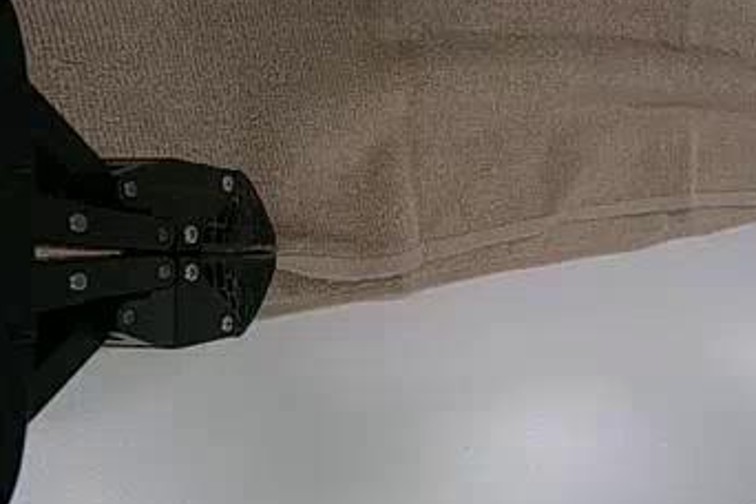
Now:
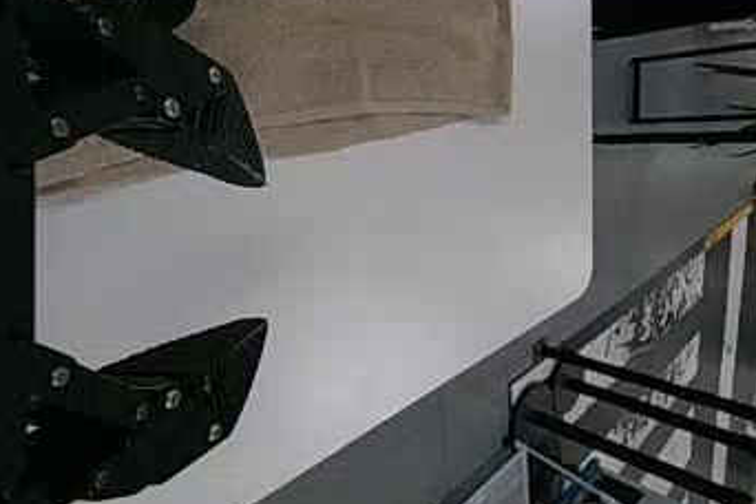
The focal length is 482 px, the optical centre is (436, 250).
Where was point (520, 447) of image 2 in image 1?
out of view
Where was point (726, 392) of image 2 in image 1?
out of view
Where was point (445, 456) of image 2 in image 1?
out of view
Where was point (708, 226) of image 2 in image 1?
out of view
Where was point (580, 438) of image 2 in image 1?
out of view
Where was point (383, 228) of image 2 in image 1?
[670, 346]
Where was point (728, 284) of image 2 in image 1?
out of view
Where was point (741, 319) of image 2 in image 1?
out of view
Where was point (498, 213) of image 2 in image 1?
out of view
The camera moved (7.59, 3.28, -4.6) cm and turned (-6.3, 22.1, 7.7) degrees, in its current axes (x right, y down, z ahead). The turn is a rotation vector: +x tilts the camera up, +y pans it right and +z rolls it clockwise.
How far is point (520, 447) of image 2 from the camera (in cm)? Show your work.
In image 1: out of view, so can't triangulate
Estimated depth: about 208.8 cm
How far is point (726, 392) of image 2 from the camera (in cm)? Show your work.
In image 1: out of view, so can't triangulate
Estimated depth: about 522.3 cm
